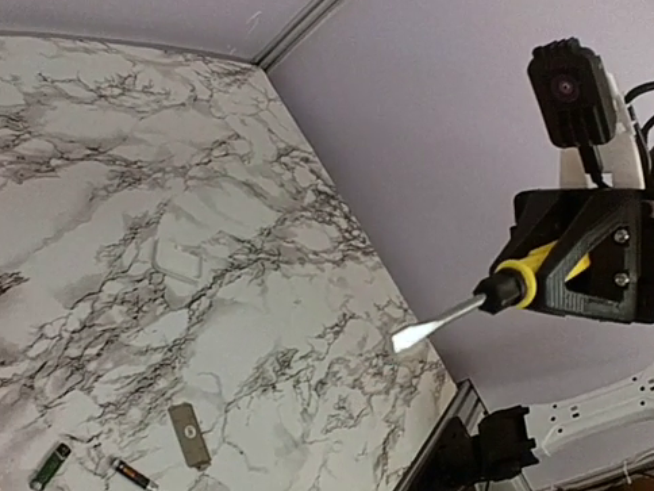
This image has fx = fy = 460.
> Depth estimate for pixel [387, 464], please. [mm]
~521 mm.
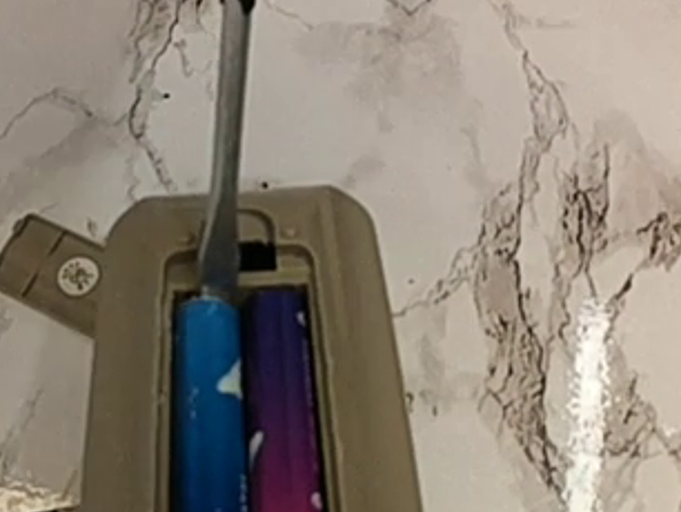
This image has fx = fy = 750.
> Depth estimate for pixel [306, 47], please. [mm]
~234 mm.
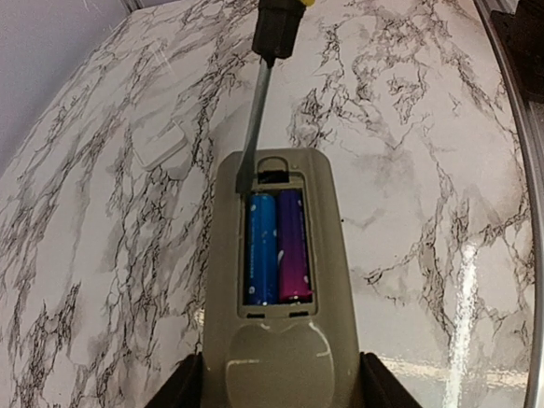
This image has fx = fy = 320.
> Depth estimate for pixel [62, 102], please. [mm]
~453 mm.
